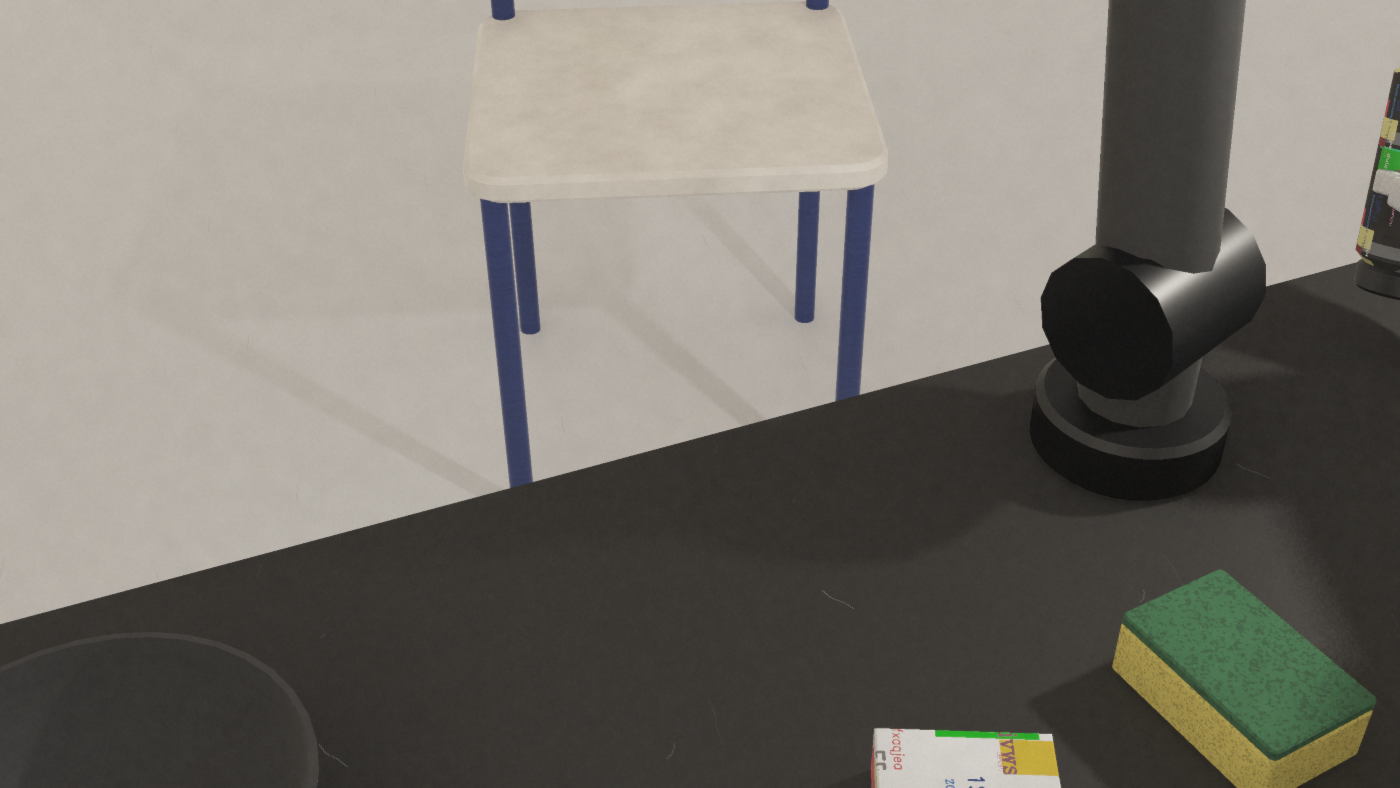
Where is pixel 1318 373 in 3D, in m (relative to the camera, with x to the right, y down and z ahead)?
(0.355, -0.012, 0.910)

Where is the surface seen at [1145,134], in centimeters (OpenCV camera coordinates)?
(20.5, -11.9, 72.8)

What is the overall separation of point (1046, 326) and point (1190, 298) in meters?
0.076

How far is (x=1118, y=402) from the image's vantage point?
811 mm

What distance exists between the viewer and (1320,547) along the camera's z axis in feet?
2.605

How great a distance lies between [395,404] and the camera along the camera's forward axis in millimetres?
2054

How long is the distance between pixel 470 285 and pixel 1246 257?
1.608 metres

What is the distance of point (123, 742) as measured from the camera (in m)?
0.674

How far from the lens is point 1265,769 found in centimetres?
65.3

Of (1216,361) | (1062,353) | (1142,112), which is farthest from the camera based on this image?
(1216,361)

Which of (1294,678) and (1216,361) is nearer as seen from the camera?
(1294,678)

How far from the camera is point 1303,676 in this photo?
0.677m

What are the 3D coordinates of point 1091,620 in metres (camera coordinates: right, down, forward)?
(0.186, 0.108, 0.754)

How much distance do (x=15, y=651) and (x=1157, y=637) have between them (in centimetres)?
52.4

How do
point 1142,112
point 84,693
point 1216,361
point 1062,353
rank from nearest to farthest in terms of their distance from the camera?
point 84,693, point 1142,112, point 1062,353, point 1216,361

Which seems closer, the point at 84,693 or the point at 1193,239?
the point at 84,693

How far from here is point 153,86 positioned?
2788mm

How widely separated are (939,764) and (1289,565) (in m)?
0.243

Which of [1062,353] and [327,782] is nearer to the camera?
[327,782]

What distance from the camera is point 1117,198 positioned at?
0.755 m

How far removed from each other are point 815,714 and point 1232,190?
78.26 inches

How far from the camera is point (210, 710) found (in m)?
0.671

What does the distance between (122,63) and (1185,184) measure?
2.525m
